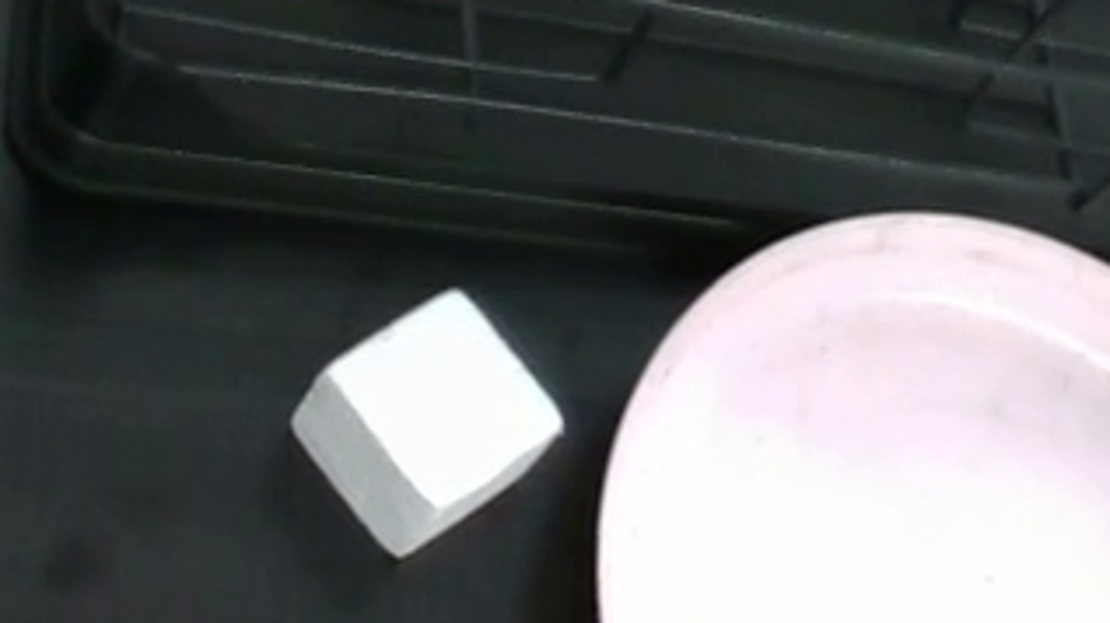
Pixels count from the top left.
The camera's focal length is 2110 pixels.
Q1. Need to know the nearer one: the white cube seen at (418, 421) or the plate seen at (996, 607).
A1. The white cube.

Q2. Can the hand, opened 0.02 meters, get around the white cube seen at (418, 421)? Reply YES or NO.
A2. NO.

Q3. What's the length of the vector from the white cube seen at (418, 421) to the plate seen at (996, 607)?
A3. Approx. 0.137 meters.

